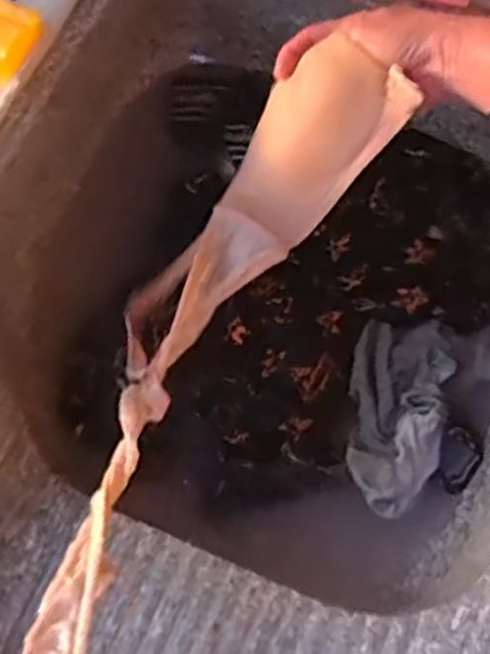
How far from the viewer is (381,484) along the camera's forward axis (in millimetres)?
688

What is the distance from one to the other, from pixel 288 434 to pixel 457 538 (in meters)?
0.168

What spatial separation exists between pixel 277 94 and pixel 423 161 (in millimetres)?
238

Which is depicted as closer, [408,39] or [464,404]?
[408,39]

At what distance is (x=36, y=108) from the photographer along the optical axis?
0.626m

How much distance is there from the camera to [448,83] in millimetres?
529

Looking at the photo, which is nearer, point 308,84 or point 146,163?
point 308,84

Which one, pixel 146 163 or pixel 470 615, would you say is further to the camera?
pixel 146 163

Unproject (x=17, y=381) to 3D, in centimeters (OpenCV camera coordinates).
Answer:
(-20.5, 4.8, 68.2)

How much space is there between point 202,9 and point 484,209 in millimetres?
342

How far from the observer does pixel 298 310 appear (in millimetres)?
709

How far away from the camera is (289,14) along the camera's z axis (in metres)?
0.720

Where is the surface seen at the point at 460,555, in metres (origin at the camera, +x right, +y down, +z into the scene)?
(0.174, 0.185, 0.627)

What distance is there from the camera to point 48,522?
0.623 m

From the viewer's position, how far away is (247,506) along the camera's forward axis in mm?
674

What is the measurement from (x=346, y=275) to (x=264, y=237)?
178 millimetres

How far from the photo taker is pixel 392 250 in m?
0.751

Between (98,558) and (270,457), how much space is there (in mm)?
256

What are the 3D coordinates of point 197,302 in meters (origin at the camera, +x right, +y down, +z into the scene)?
(-0.037, -0.020, 0.587)

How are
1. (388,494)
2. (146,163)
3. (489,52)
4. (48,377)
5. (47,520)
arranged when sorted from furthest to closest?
(146,163), (48,377), (388,494), (47,520), (489,52)

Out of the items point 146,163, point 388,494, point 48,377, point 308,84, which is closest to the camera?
point 308,84

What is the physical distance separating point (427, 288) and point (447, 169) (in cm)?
13.2

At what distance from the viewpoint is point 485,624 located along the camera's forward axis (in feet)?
1.741
